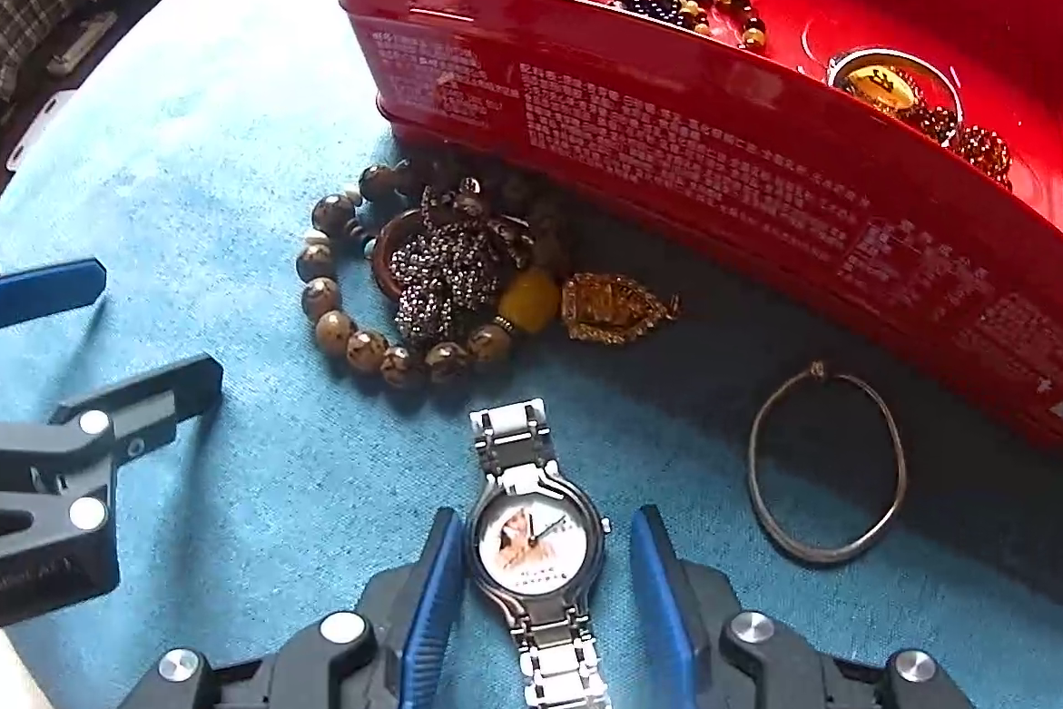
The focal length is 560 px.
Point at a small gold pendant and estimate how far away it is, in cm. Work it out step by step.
Pixel: (603, 308)
Edge pixels: (561, 304), (677, 315)
Apparent size = √((677 - 561)² + (315 - 304)²) = 117 px
Real size ≈ 2.9 cm
Depth = focal length × real size / apparent size = 560 × 2.9 / 117 = 13.9 cm
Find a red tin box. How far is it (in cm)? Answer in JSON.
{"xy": [654, 103], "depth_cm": 9.8}
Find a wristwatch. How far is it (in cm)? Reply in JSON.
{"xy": [537, 533], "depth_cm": 11.4}
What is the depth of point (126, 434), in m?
0.099
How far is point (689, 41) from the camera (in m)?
0.081
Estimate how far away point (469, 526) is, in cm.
11.6
